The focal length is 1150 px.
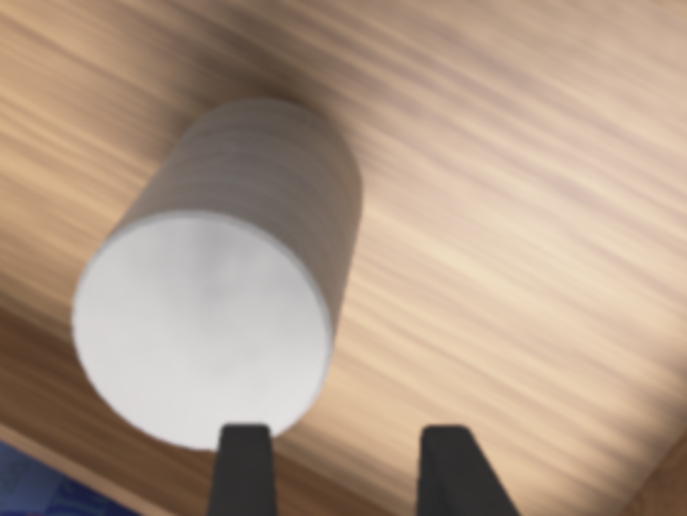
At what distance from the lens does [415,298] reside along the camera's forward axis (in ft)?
0.762

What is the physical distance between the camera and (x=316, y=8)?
0.693 feet

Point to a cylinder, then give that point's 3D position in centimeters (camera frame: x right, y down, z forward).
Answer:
[224,276], at (-1.7, 0.3, 16.5)

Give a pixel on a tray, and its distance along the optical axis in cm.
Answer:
(479, 102), 21.5 cm

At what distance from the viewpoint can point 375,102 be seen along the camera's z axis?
21.7 cm

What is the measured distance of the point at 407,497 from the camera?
251mm

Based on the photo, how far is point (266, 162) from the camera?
0.186m
